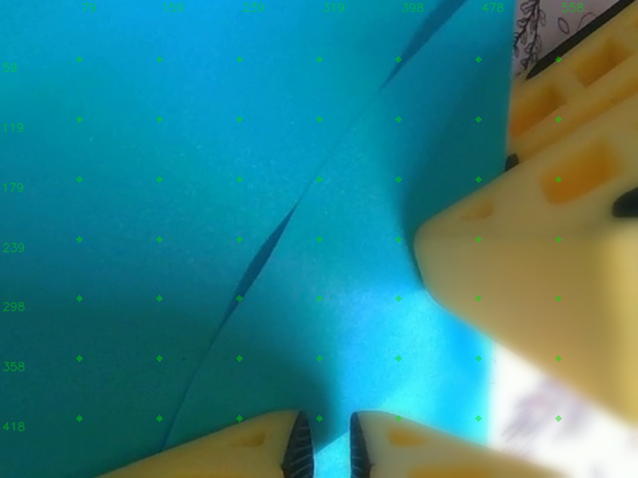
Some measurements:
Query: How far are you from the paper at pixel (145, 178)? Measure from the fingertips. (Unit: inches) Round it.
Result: 2 inches
